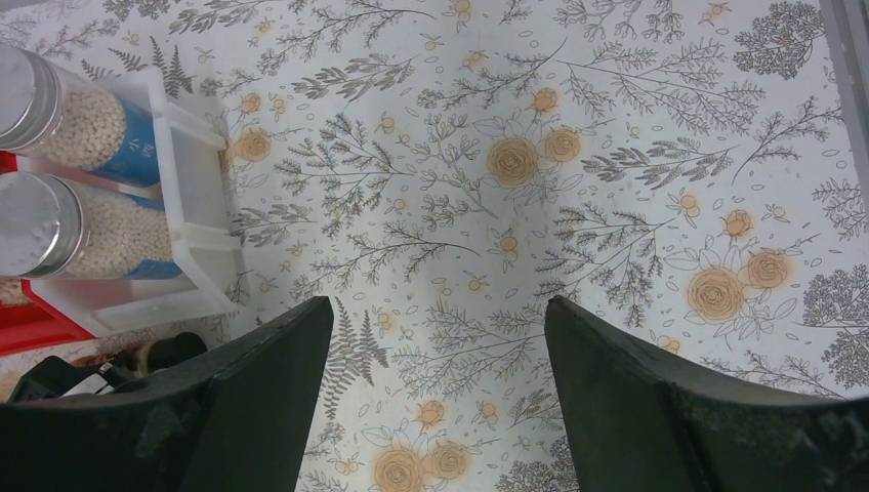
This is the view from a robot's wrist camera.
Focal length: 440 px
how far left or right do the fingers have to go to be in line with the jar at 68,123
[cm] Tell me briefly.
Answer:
Around 22.0 cm to the left.
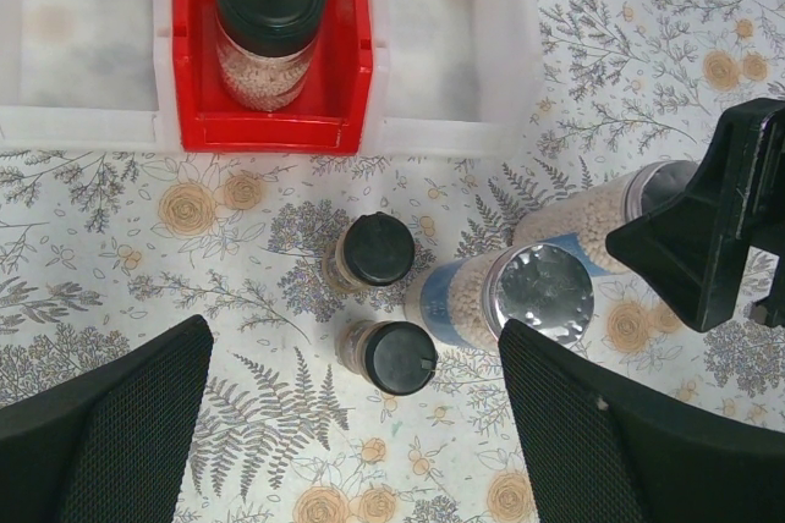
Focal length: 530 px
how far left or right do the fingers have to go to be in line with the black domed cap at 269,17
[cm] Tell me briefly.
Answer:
Around 5.0 cm to the left.
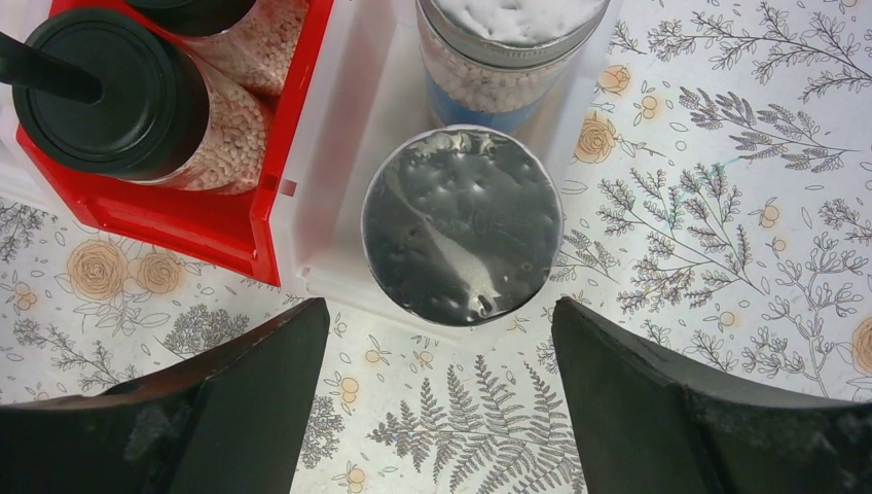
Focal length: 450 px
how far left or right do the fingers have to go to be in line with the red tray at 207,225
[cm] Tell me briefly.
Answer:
Around 12.5 cm to the left.
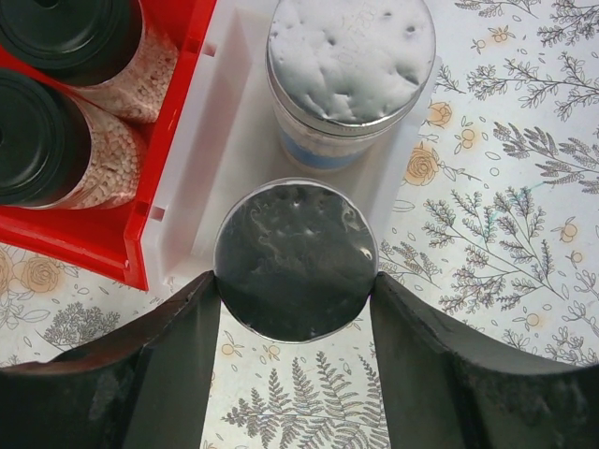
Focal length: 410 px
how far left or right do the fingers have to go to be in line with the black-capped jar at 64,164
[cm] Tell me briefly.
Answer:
Around 10.6 cm to the left.
